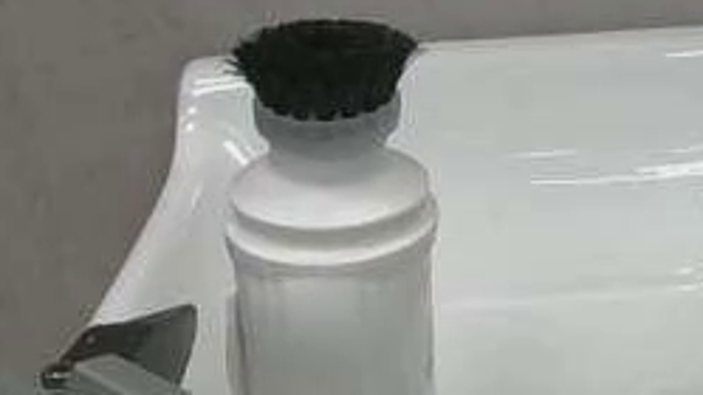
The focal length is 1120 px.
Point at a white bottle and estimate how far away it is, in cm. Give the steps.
Position in the image: (334, 218)
Edge pixels: (235, 259), (430, 259)
Span in the image = 430 - 235 = 195 px
Actual span ≈ 3.4 cm
Distance = focal length · actual span / span in the image = 1120 · 3.4 / 195 = 19.5 cm
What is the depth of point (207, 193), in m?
0.403
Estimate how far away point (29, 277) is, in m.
0.497
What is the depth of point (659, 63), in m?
0.428
